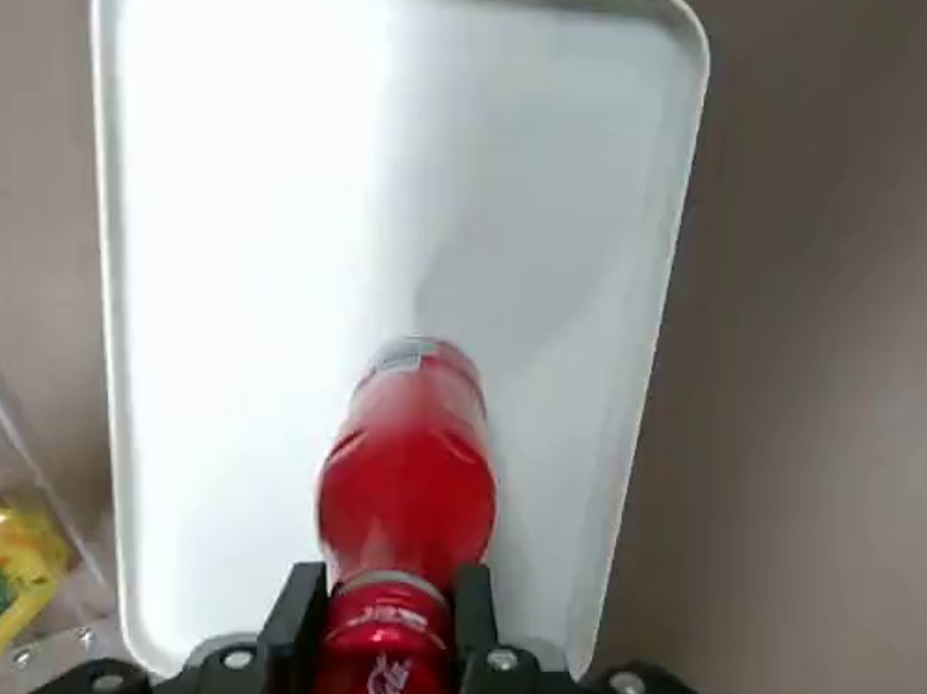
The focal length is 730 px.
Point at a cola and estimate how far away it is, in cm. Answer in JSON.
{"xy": [401, 471], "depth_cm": 18.2}
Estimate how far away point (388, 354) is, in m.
0.353
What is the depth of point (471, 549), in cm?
17.6
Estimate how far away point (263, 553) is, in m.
0.399
